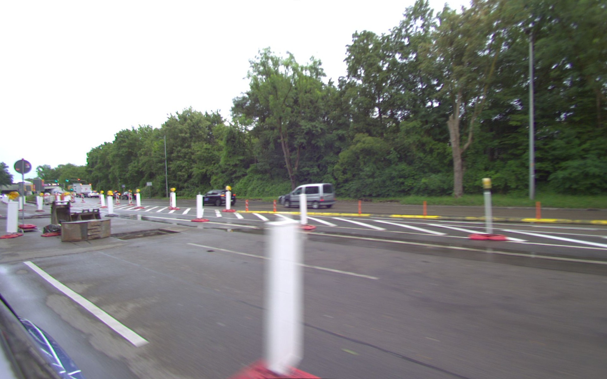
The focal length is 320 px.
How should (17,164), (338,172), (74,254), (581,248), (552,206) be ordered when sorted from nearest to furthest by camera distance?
(581,248), (74,254), (17,164), (552,206), (338,172)

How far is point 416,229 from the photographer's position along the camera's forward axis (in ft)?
33.8

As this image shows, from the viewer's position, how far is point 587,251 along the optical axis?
6756 millimetres

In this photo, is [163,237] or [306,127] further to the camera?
[306,127]

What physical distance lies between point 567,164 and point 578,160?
1.80ft

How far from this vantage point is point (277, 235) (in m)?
10.1

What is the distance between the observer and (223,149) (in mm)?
51680

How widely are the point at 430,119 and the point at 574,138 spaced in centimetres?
917

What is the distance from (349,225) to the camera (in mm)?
11816

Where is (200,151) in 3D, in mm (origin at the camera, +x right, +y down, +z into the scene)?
(-14003, -5126, 45101)

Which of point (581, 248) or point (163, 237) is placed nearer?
point (581, 248)

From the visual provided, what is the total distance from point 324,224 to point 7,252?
9.82 m

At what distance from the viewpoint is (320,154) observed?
1204 inches

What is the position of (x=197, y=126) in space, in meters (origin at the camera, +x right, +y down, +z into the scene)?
(-16.99, -10.11, 52.90)

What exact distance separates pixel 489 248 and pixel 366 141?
58.4ft

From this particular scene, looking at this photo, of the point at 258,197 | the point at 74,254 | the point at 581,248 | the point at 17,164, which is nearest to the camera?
the point at 581,248

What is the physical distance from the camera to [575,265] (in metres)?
18.4

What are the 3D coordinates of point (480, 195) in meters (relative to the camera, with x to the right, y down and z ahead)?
(12.62, 0.44, 21.97)

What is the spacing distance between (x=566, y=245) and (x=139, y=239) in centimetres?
1173

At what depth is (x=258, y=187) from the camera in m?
37.4

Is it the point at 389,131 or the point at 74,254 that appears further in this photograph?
the point at 389,131

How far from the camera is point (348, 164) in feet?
93.6

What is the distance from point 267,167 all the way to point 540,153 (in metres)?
24.2
